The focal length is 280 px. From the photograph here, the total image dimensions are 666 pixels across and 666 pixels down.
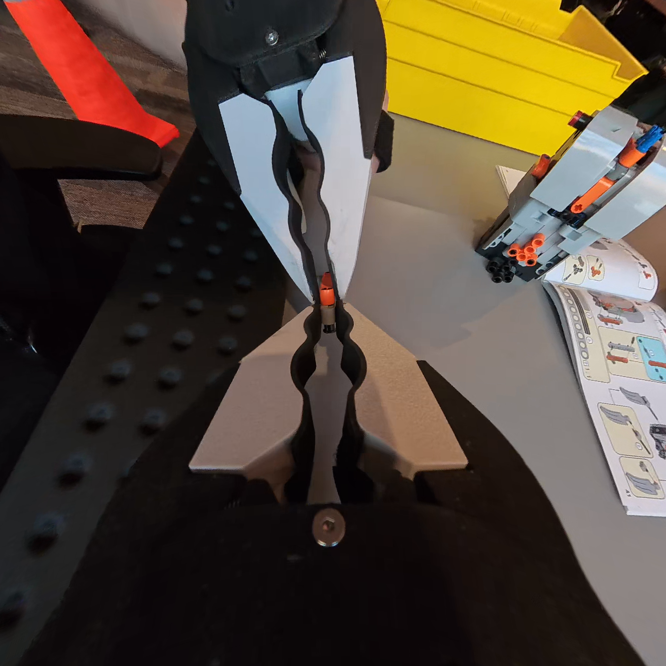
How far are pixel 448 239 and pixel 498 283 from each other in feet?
0.201

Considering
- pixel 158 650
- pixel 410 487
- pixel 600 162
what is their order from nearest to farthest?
pixel 158 650
pixel 410 487
pixel 600 162

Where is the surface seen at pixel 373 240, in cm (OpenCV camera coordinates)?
(3.6, -8.1, 24.5)

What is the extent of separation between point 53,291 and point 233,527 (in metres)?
0.204

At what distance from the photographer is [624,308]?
25.7 centimetres

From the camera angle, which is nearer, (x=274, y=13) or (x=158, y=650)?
(x=158, y=650)

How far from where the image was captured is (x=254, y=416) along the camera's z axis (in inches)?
3.00

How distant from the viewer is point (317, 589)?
0.141 feet

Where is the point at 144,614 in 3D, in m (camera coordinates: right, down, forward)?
(-0.028, 0.041, 0.041)

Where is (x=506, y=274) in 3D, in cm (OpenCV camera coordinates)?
(15.7, -5.3, 25.2)

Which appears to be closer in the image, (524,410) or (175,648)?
(175,648)

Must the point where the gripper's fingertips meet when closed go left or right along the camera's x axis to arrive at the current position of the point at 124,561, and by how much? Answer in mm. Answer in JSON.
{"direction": "left", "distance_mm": 35}

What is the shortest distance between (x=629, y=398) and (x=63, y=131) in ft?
2.119

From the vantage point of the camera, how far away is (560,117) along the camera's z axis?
13.36 inches

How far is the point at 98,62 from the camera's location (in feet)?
2.938

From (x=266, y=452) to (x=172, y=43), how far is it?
0.968 ft

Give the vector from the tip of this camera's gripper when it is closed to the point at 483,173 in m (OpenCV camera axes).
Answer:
(0.181, -0.177, 0.181)

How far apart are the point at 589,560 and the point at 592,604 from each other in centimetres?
18.2

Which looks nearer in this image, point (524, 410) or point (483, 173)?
point (524, 410)

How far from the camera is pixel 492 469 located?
63 mm

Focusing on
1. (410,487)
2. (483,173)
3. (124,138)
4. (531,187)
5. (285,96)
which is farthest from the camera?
(124,138)

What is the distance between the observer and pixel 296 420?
7.5 cm

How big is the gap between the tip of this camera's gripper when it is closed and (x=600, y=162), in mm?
183

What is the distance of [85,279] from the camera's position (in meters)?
0.198

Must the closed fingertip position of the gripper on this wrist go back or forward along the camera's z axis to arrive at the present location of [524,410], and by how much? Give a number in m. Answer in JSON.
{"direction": "forward", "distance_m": 0.046}

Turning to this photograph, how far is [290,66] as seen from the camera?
128 mm
